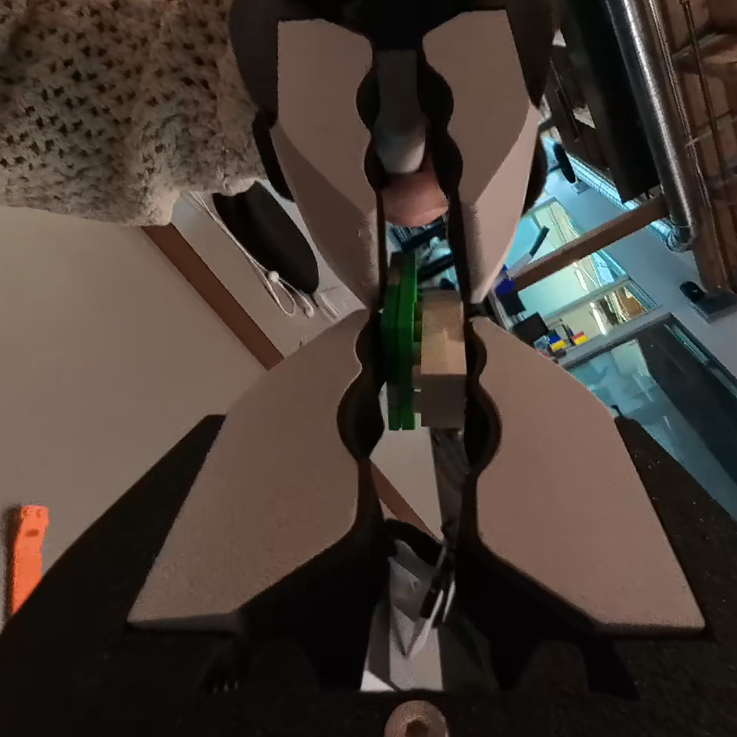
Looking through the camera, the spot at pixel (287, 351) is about 730 mm away.
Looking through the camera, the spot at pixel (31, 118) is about 263 mm away.
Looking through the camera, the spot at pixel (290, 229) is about 850 mm away.
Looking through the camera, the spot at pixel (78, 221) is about 537 mm away.
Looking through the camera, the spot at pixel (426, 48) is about 148 mm away.
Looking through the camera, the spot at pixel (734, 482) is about 4105 mm away.
